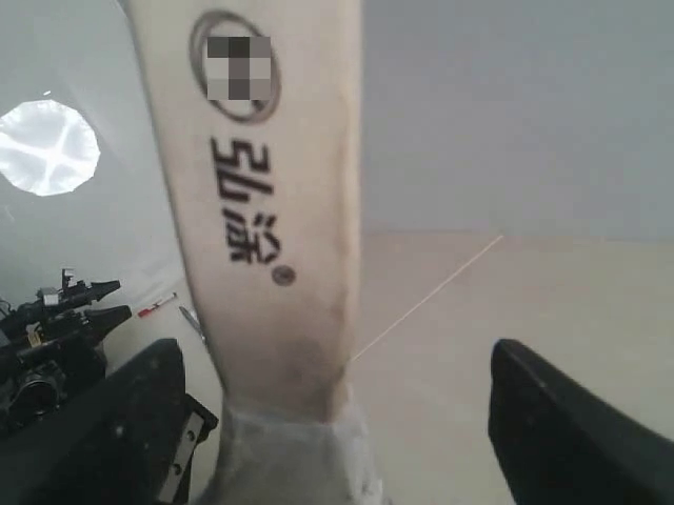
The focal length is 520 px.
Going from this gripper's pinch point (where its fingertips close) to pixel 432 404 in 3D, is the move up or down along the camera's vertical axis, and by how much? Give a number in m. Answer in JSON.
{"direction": "down", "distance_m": 0.158}

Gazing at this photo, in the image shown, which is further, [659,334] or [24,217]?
[24,217]

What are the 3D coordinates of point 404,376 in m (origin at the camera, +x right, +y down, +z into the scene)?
(0.088, 0.181, 0.654)

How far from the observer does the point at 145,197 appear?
194.1 cm

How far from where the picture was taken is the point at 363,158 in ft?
3.490

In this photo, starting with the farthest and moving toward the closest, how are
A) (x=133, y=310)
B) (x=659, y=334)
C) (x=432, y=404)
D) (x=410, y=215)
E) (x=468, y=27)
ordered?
(x=133, y=310), (x=410, y=215), (x=468, y=27), (x=432, y=404), (x=659, y=334)

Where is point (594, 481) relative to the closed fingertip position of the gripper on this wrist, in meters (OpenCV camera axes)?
(0.036, 0.002, -0.044)

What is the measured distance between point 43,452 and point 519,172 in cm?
74.0

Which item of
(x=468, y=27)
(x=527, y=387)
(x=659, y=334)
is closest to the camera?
(x=527, y=387)

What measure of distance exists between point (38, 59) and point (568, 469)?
6.695 feet

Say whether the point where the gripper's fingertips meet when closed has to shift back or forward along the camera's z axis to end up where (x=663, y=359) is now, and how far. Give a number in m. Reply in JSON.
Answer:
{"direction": "forward", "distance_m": 0.351}

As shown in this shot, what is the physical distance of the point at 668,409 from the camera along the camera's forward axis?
424mm

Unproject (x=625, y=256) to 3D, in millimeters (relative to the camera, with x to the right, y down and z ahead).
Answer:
(354, 29, 640)

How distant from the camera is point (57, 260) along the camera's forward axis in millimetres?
1813

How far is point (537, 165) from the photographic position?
2.311 ft

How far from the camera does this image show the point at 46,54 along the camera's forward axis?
1.753 metres

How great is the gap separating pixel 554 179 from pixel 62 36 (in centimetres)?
172.5

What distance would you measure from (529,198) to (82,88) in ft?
5.347

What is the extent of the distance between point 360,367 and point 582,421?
0.663 metres

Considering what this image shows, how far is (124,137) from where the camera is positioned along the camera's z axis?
6.210ft

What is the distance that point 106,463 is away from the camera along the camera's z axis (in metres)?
0.081

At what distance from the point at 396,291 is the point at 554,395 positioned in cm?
79.6

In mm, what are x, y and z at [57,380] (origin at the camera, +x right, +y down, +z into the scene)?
(-495, 265, 936)

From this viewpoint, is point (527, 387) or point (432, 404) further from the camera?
point (432, 404)

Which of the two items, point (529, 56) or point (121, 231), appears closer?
point (529, 56)

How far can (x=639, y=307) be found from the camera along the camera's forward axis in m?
0.547

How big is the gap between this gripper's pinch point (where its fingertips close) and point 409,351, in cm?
60.0
